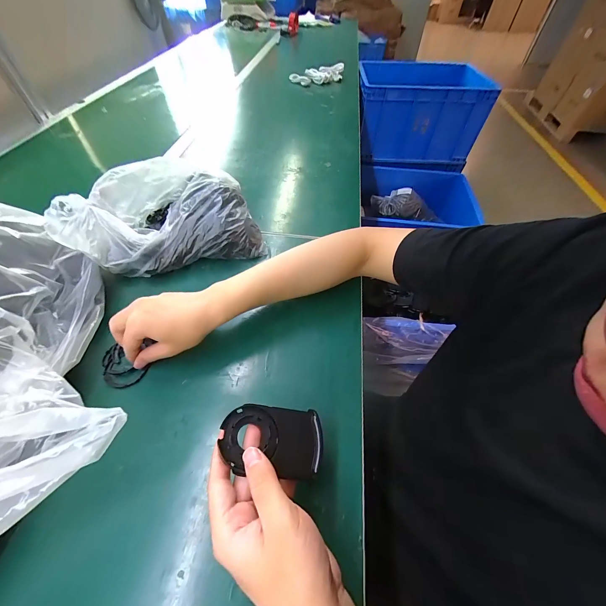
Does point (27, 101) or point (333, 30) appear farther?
point (333, 30)

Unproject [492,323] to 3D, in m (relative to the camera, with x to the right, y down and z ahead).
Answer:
(0.187, 0.020, 0.263)

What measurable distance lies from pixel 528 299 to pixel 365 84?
1101 mm

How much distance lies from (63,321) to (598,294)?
0.53 meters

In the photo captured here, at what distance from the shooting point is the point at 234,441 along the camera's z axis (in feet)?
0.74

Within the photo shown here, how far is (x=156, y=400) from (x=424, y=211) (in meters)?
1.26

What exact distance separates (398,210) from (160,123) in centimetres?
99.9

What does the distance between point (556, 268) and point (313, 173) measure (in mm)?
526

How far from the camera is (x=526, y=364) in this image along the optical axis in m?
0.22

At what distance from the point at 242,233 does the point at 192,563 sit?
0.39 m

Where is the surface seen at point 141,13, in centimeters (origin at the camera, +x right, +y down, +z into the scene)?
(-104.1, -186.3, 171.5)

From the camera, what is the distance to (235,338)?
36.6 cm

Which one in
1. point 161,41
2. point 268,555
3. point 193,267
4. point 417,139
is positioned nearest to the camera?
point 268,555

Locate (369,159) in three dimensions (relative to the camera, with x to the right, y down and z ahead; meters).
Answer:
(0.312, -0.671, 1.243)

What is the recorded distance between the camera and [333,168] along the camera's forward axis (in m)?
0.64

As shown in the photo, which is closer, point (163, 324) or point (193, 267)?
point (163, 324)

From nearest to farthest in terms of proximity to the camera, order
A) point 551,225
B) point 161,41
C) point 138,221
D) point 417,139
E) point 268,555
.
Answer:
1. point 268,555
2. point 551,225
3. point 138,221
4. point 417,139
5. point 161,41

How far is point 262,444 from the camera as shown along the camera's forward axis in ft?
0.76

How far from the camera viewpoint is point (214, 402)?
315 millimetres

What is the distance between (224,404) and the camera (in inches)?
12.31

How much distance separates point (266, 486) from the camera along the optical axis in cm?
19.2

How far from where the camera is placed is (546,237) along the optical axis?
0.23 m

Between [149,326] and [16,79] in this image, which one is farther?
[16,79]
